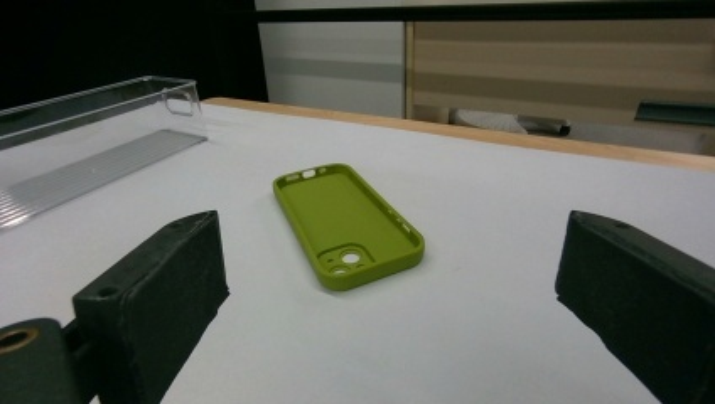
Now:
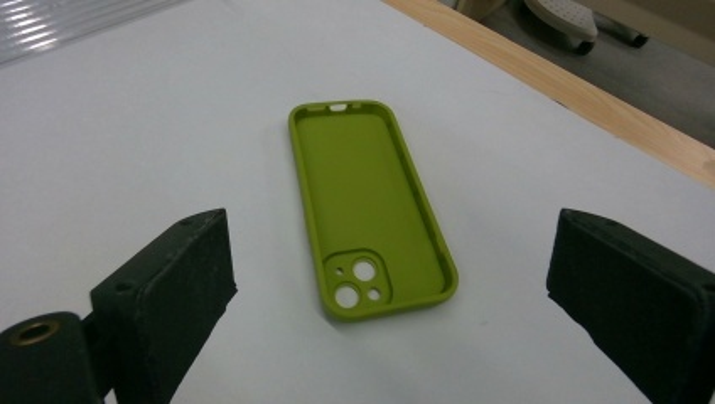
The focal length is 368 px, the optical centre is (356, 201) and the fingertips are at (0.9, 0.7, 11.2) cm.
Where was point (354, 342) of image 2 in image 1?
[353, 299]
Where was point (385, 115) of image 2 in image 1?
[346, 171]
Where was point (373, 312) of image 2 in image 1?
[361, 271]
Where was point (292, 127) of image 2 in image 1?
[277, 191]
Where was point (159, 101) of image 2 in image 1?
[171, 202]
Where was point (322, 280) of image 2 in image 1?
[318, 265]
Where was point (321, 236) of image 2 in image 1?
[312, 242]
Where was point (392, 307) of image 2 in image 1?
[375, 264]
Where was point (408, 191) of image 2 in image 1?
[374, 206]
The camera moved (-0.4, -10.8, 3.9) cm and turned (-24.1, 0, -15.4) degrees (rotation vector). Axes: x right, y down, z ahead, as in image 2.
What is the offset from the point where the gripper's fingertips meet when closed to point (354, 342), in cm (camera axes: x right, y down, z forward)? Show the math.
Match in image 1: (353, 299)
Lens distortion: small
Corrected for the turn = (353, 299) rotated by (24.1, 0, 15.4) degrees = (348, 139)
Shift in y = 139 - 342 = -203 px
Pixels from centre = 139 - 201 = -62 px
Depth = (focal length * move down - pixels from centre * move ahead) / shift = (368 * (-10.8) - (-62) * 3.9) / (-203) = (-3974.4 - (-241.8)) / (-203) = -3732.6 / (-203) = 18.4 cm
Right of the camera = (x - centre x) * depth / focal length = (354 - 356) * 18.4 / 368 = -0.1 cm
Down from the camera = (y - centre y) * depth / focal length = (342 - 201) * 18.4 / 368 = 7.0 cm
From the fingertips = (right, down, depth) - fingertips = (-0.1, 7.0, 18.4) - (0.9, 0.7, 11.2) = (-1.0, 6.3, 7.2) cm
Would the fingertips close on that exact spot? no
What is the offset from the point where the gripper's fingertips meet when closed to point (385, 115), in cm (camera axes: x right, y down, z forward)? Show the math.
Match in image 1: (346, 171)
Lens distortion: small
Corrected for the turn = (346, 171) rotated by (24.1, 0, 15.4) degrees = (377, -1)
Shift in y = -1 - 115 = -116 px
Pixels from centre = -1 - 201 = -202 px
Depth = (focal length * move down - pixels from centre * move ahead) / shift = (368 * (-10.8) - (-202) * 3.9) / (-116) = (-3974.4 - (-787.8)) / (-116) = -3186.6 / (-116) = 27.5 cm
Right of the camera = (x - centre x) * depth / focal length = (385 - 356) * 27.5 / 368 = 2.2 cm
Down from the camera = (y - centre y) * depth / focal length = (115 - 201) * 27.5 / 368 = -6.4 cm
From the fingertips = (right, down, depth) - fingertips = (2.2, -6.4, 27.5) - (0.9, 0.7, 11.2) = (1.3, -7.1, 16.3) cm
Would the fingertips close on that exact spot? no
